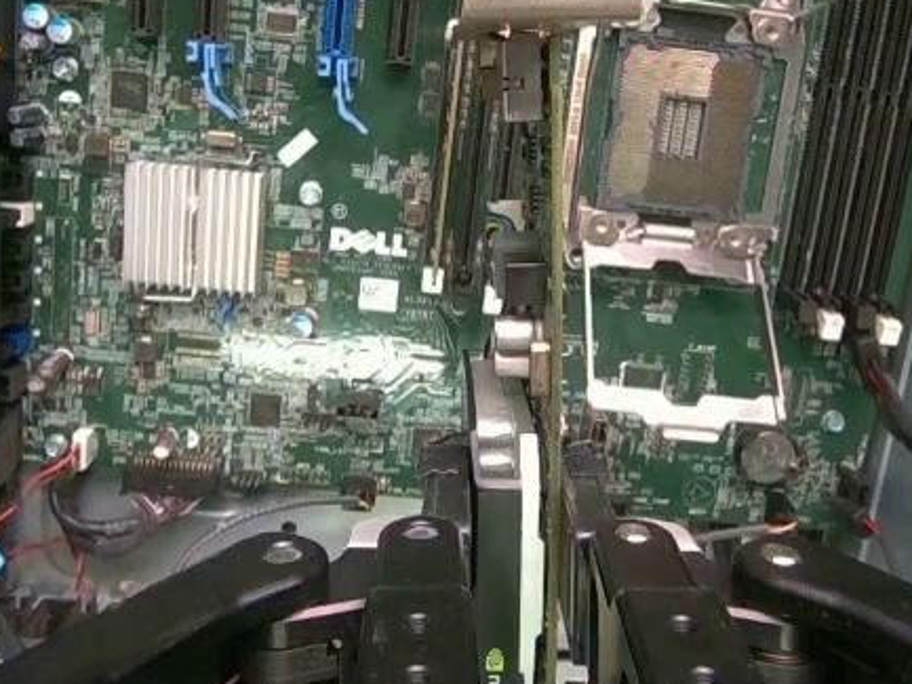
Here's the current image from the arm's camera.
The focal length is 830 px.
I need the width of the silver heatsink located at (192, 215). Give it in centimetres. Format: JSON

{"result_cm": 4.5}

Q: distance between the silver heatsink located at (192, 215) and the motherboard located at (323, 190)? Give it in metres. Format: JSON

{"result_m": 0.043}

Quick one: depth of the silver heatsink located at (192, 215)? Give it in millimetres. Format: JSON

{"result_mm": 273}

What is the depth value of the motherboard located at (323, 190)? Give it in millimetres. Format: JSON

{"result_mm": 279}

